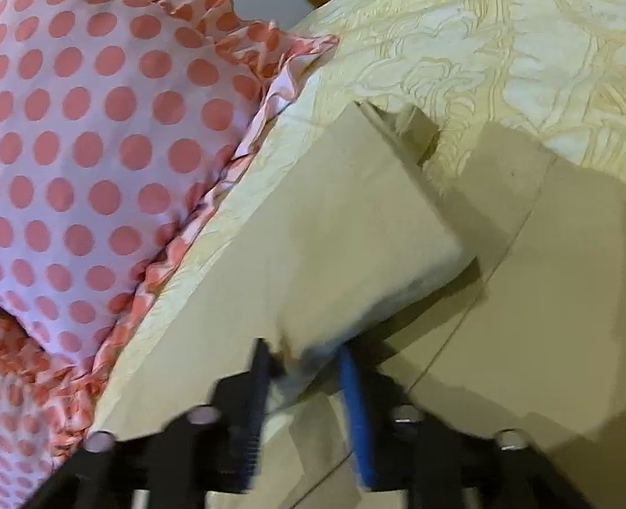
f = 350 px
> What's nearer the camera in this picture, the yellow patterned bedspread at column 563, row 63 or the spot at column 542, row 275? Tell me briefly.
The spot at column 542, row 275, it seems.
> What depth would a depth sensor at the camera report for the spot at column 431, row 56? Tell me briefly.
Maybe 16.9 cm.
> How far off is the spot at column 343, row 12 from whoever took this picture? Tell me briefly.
Approximately 28.8 cm.
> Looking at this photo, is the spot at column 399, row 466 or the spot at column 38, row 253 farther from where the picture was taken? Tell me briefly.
The spot at column 38, row 253 lies farther out.
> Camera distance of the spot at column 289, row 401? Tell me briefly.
About 12.5 cm.
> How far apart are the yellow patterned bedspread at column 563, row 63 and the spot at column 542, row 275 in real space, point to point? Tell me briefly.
Around 10.4 cm, point to point.
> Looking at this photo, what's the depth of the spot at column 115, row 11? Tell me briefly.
About 21.7 cm.
